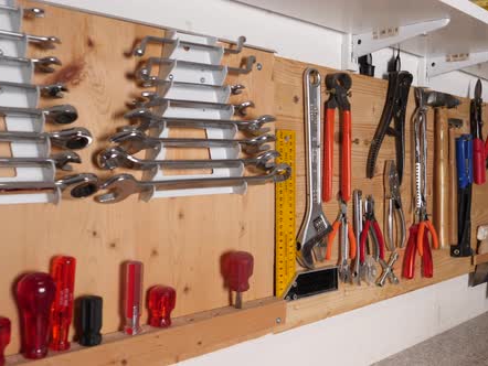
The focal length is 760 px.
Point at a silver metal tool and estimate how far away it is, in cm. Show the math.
Location: (314, 179)
Opposite edges: (311, 267), (314, 68)
Apparent size = sqrt((314 - 311)**2 + (267 - 68)**2) = 199 px
True size ~ 33.9 cm
Depth = focal length * true size / apparent size = 760 * 33.9 / 199 = 129.5 cm
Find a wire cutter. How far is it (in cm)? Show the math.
Location: (346, 135)
Opposite edges: (330, 200), (339, 73)
Apparent size = sqrt((339 - 330)**2 + (200 - 73)**2) = 127 px
True size ~ 22.4 cm
Depth = focal length * true size / apparent size = 760 * 22.4 / 127 = 134.0 cm
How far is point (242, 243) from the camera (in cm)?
118.6
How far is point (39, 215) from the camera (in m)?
0.989
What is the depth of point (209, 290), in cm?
114.7
